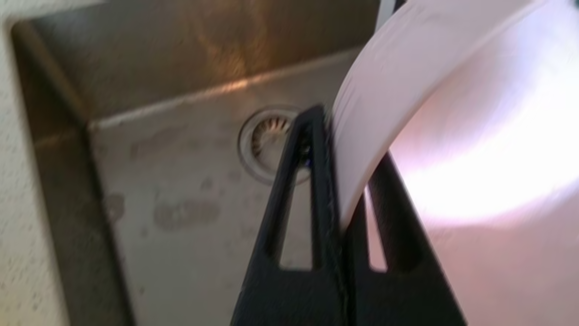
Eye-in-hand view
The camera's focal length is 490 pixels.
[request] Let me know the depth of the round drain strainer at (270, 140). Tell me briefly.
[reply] Roughly 0.599 m from the viewpoint.
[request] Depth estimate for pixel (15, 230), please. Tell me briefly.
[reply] Pixel (15, 230) sits about 0.357 m away.
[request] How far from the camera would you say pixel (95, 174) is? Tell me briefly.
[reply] About 0.544 m from the camera.
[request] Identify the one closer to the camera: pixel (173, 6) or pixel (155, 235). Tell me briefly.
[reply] It's pixel (173, 6).
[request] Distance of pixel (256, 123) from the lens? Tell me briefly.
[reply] Depth: 0.613 m.
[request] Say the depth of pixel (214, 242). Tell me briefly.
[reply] The depth is 0.551 m.
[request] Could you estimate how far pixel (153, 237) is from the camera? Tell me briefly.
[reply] The depth is 0.548 m.
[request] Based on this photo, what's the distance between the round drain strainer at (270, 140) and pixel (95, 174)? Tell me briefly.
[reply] That's roughly 0.207 m.
